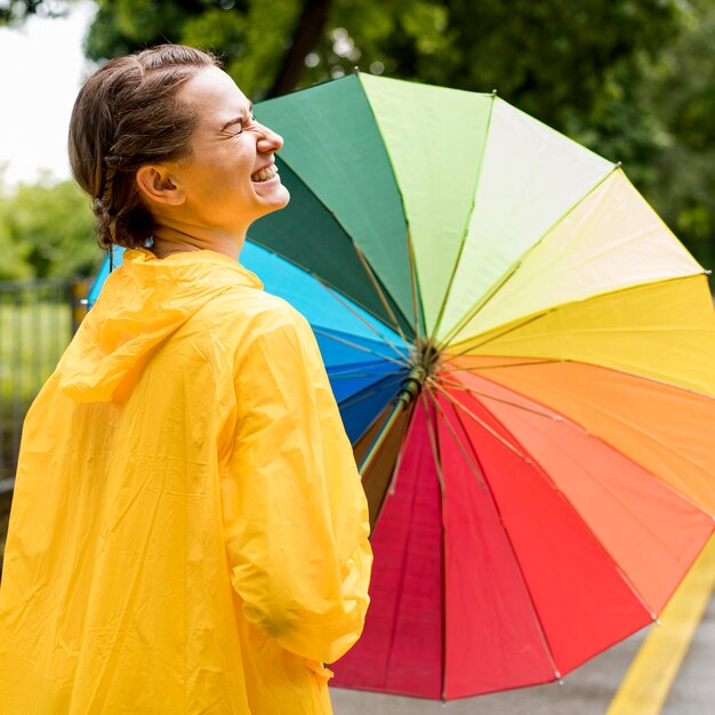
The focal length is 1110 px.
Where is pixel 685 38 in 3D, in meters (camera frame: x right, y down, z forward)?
(8.50, -8.26, 28.70)

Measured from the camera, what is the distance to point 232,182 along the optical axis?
1.84 metres

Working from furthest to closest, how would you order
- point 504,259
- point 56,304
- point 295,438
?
point 56,304 → point 504,259 → point 295,438

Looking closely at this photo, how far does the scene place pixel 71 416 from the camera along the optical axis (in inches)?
73.5

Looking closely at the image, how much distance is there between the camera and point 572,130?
888 inches

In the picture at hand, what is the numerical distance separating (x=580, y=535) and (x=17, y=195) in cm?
3649

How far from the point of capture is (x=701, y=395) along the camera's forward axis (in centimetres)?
288

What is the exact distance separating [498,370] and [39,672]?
1.41m

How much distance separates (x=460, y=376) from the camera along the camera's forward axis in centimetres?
278

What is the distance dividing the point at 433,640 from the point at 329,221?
1.17m

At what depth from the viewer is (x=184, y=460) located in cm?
169

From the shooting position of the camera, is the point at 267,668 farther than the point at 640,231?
No

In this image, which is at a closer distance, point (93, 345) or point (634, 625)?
point (93, 345)

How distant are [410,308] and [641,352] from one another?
2.13 feet

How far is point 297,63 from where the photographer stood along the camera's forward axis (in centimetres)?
1073

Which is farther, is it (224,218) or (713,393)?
(713,393)

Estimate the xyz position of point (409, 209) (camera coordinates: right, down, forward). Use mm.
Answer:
(132, -376, 2818)

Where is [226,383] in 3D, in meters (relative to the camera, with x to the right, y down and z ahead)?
(-0.19, 0.04, 1.64)

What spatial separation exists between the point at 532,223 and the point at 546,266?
0.12m

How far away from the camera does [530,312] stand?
2.77 m

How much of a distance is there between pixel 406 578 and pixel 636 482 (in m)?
0.66

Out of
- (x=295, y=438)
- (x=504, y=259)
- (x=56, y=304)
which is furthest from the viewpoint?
(x=56, y=304)

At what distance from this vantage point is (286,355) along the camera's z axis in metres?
1.65
